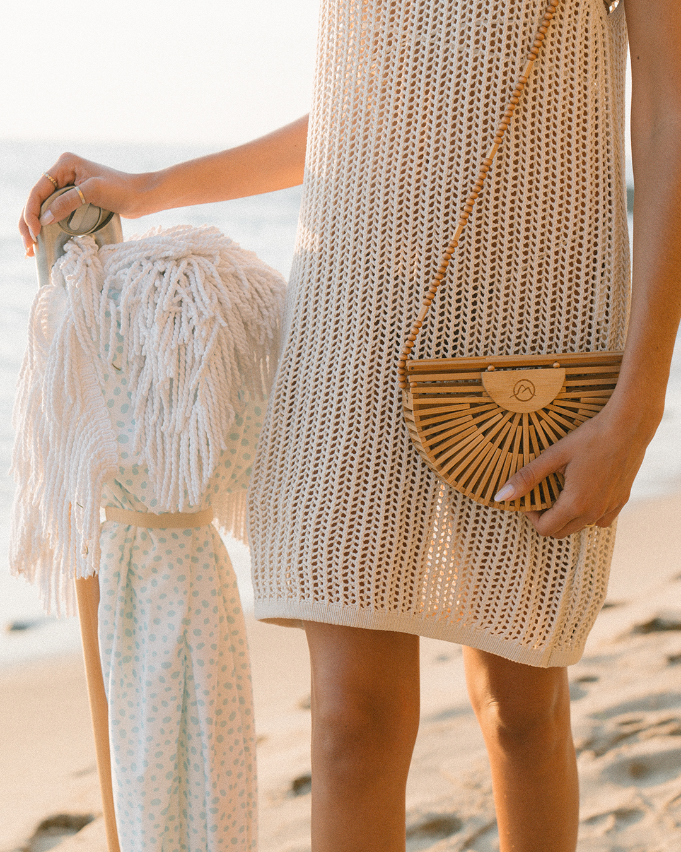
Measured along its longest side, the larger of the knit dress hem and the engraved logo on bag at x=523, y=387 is the knit dress hem.
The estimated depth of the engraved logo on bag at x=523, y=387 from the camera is 1.30 meters.
